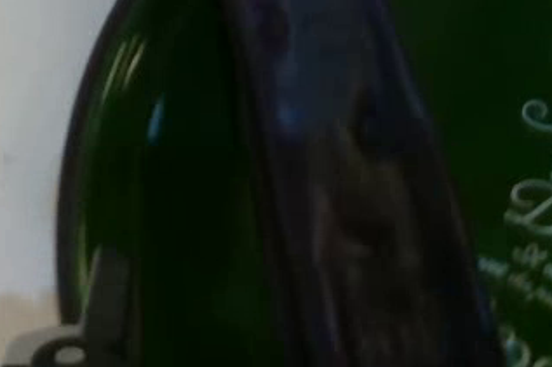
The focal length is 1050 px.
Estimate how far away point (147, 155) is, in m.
0.249
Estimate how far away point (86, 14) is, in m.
0.278
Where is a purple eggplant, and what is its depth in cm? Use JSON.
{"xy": [333, 108], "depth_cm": 19.9}
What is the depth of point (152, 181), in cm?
24.9
